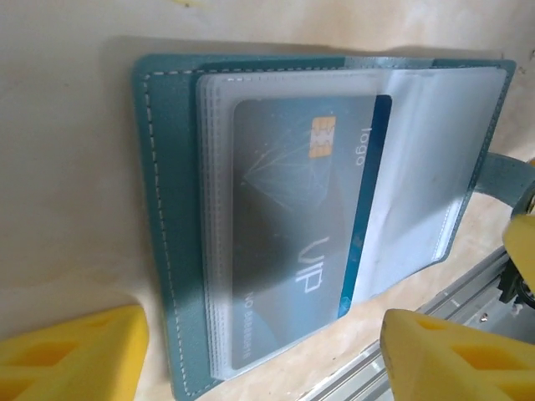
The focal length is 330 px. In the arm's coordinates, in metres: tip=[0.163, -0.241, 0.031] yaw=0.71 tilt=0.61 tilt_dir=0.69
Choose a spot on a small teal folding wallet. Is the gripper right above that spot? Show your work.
Small teal folding wallet: pixel (431, 163)
Where the gripper would land: (248, 305)
Gap right in the image ≈ 0.084 m
Gap up in the image ≈ 0.029 m
Image right, in the arm's axes = (cos(yaw), sin(yaw)) = (cos(0.71), sin(0.71)) = (0.758, 0.652)
Image up, in the arm's axes = (-sin(yaw), cos(yaw)) = (-0.652, 0.758)
Move = gap right × image right + gap up × image up = 0.084 × (0.758, 0.652) + 0.029 × (-0.652, 0.758) = (0.045, 0.077) m
Goal = tip + move = (0.163, -0.241) + (0.045, 0.077) = (0.208, -0.164) m
Distance to move = √(0.045² + 0.077²) = 0.089 m
Lined up (within 0.02 m)? 0.089 ≥ 0.02, so no
